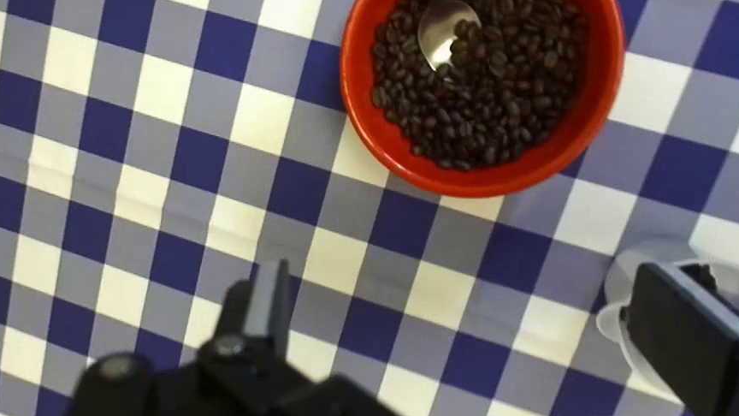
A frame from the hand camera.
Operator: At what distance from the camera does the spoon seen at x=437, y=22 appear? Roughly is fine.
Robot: Close to 41 cm.
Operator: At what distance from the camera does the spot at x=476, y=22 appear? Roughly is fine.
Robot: Close to 41 cm.
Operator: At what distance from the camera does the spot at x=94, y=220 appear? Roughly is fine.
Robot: Close to 51 cm.
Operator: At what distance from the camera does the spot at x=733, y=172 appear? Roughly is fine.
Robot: Close to 42 cm.
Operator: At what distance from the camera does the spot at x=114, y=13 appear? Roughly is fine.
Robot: Close to 47 cm.
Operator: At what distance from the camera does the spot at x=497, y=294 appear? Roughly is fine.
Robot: Close to 46 cm.
